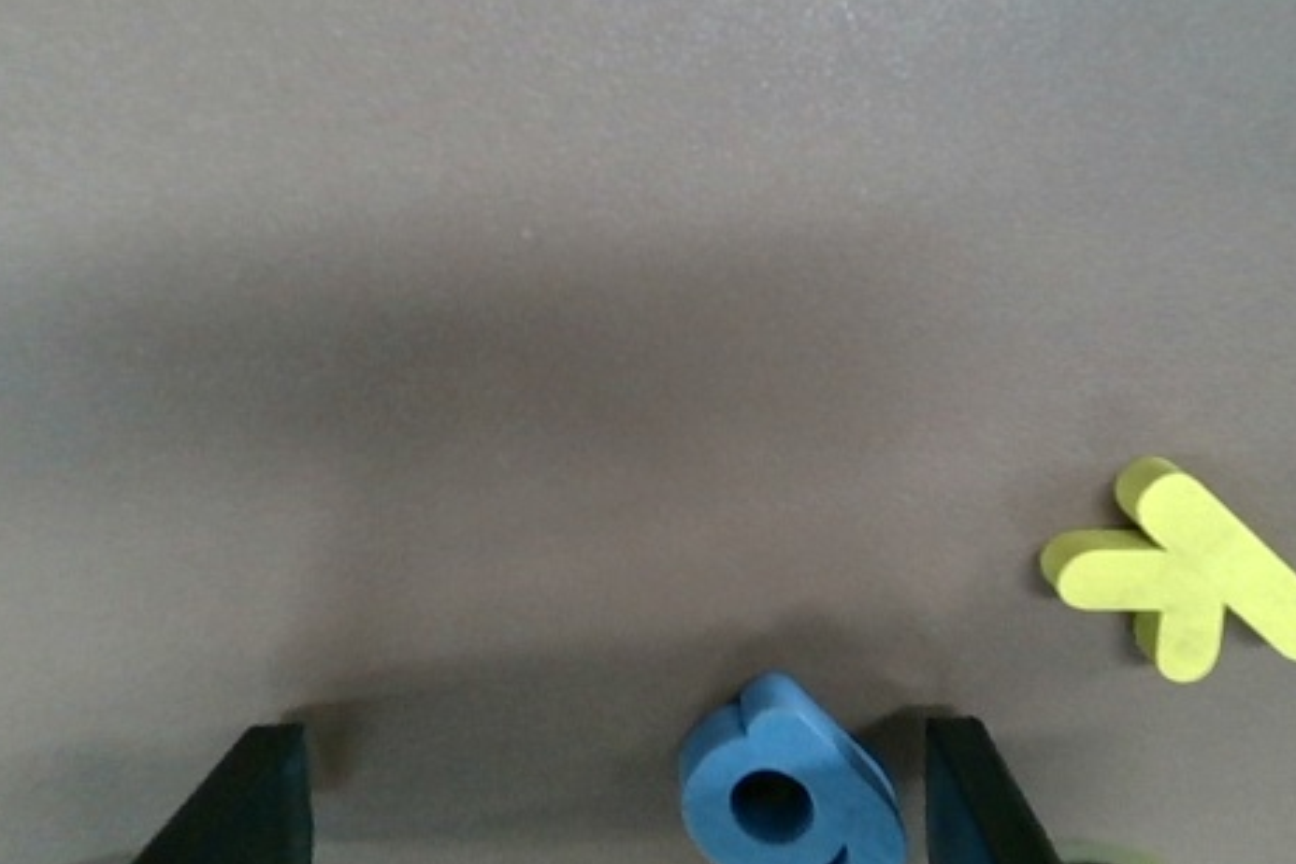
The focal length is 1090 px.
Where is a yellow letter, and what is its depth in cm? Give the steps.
Location: (1193, 570)
Opposite edges: (1141, 648), (1250, 531)
Span in the image = sqrt((1250 - 1141)**2 + (648 - 531)**2) = 160 px
True span ~ 2.1 cm
Distance = focal length * true span / span in the image = 1090 * 2.1 / 160 = 14.3 cm
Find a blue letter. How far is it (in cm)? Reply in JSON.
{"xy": [789, 800], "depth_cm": 14.3}
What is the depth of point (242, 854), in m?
0.13
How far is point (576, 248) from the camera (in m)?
0.13
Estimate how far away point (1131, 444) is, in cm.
13.7
